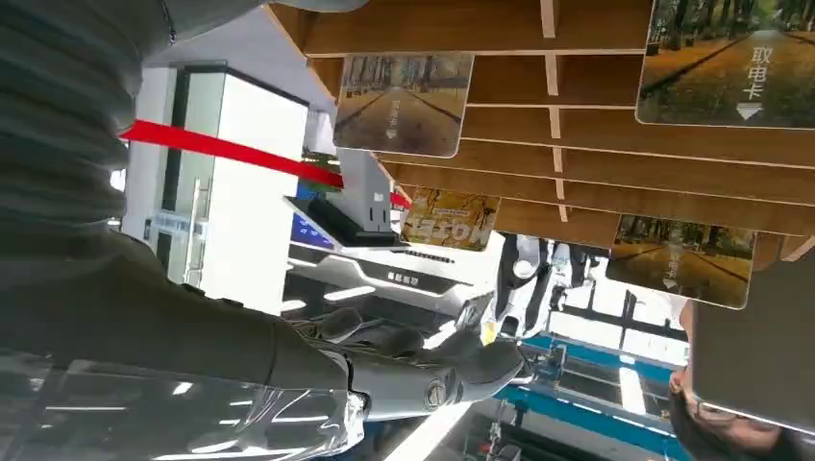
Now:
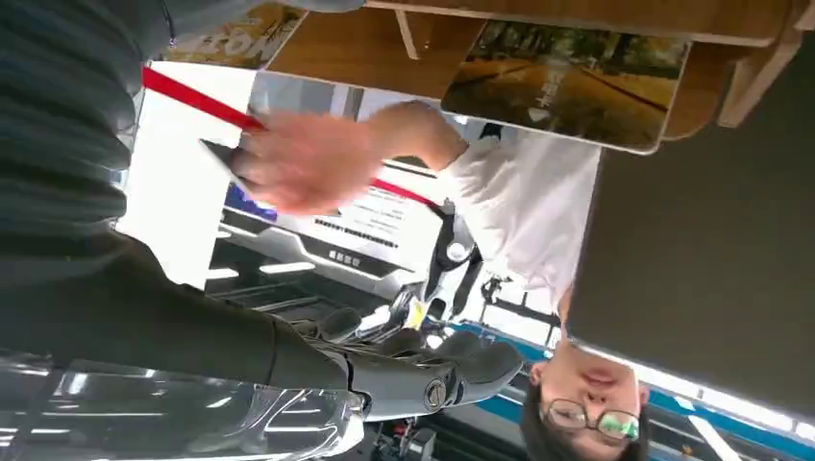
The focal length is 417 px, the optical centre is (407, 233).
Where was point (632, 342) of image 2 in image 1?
[740, 399]
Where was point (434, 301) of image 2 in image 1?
[507, 318]
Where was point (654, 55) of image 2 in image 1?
[735, 241]
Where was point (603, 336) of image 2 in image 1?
[718, 396]
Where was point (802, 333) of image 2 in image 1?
out of view
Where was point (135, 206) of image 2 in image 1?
[214, 253]
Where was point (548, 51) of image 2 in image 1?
[667, 238]
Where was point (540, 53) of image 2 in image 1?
[662, 239]
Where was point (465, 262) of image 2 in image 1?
[533, 278]
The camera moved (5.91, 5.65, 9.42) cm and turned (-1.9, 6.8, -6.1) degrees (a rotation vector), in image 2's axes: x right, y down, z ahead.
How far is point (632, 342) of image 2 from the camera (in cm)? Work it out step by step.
Same point in image 1: (740, 399)
Lens distortion: small
Corrected for the turn = (740, 399) rotated by (1.9, -6.8, 6.1) degrees = (646, 400)
Parallax in y = 400 - 342 = 58 px
Pixels from centre = 400 - 233 = 167 px
Depth = (focal length * move down - pixels from centre * move ahead) / parallax = (417 * 5.65 - 167 * 9.42) / 58 = (2356.05 - 1573.14) / 58 = 782.91 / 58 = 13.5 cm
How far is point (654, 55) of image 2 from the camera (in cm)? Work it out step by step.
Same point in image 1: (735, 241)
Lens distortion: small
Corrected for the turn = (735, 241) rotated by (1.9, -6.8, 6.1) degrees = (659, 257)
Parallax in y = 257 - 55 = 202 px
Pixels from centre = 257 - 233 = 24 px
Depth = (focal length * move down - pixels from centre * move ahead) / parallax = (417 * 5.65 - 24 * 9.42) / 202 = (2356.05 - 226.08) / 202 = 2129.97 / 202 = 10.5 cm
